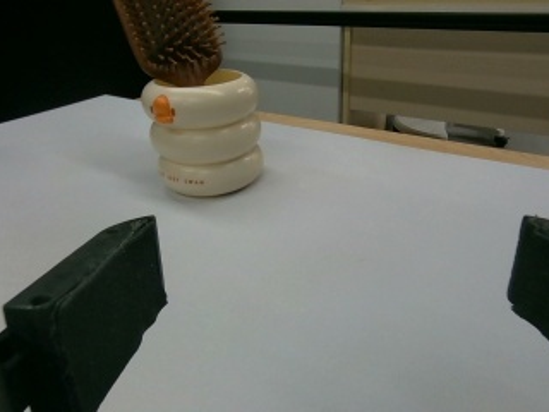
**How far off is the cup located at (205, 131) from whoever took this picture (metres)? Digits only.**
0.319

**Please tell me the depth of the brush located at (170, 35) as seen from the camera. Measure in metres. Digits only.**
0.326

**Say how much deeper the spot at (503, 145) sits than the spot at (311, 339). Measure in metres. Digits only.**
1.652

**Estimate how far from the lens the spot at (210, 81) is. Measure in metres. Digits only.**
0.366

**how far apart the brush located at (170, 35) and the cup located at (205, 131)
Measure in metres. Digits only.**
0.089

**Is the spot at (84, 69) farther from the camera than the spot at (146, 194)?**
Yes

